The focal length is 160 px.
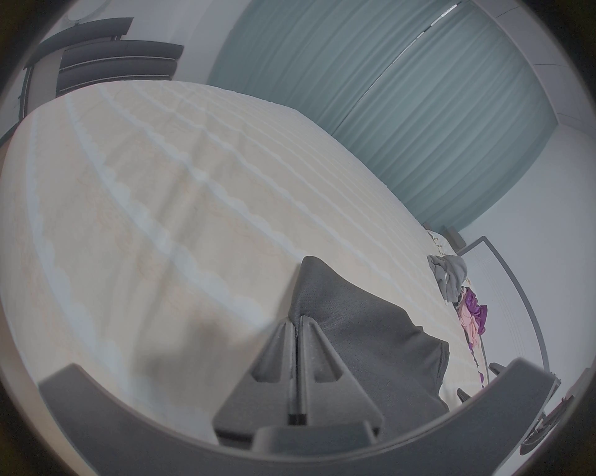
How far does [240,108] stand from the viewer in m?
0.351

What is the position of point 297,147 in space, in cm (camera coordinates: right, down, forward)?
(-0.1, -22.5, 36.9)

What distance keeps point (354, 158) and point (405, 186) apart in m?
0.807

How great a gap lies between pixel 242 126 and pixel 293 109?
1.060 metres

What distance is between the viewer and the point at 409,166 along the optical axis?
121.5 centimetres

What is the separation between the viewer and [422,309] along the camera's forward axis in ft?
0.867

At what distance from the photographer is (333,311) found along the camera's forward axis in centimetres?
12.0

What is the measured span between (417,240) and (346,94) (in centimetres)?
132.6

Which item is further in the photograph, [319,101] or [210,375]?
[319,101]

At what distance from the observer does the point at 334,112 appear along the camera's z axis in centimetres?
118.6

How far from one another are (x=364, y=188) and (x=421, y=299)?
0.398 m

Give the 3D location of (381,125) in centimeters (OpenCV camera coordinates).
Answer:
(72.6, -97.1, 112.1)

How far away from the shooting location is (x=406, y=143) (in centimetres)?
111.9

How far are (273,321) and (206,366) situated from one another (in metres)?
0.054

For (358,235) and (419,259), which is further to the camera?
(419,259)

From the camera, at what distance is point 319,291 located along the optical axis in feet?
0.416

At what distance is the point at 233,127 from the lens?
0.821 feet

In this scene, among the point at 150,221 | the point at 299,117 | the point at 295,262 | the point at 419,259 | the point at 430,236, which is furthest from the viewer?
the point at 430,236

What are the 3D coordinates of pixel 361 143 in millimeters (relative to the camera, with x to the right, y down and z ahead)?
(578, -852, 1271)

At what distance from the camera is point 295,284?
0.126 metres

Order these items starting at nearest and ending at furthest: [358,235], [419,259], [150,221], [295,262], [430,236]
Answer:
[150,221] → [295,262] → [358,235] → [419,259] → [430,236]

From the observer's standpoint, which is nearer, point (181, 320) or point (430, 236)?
point (181, 320)

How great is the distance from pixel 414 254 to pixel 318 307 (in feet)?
1.573
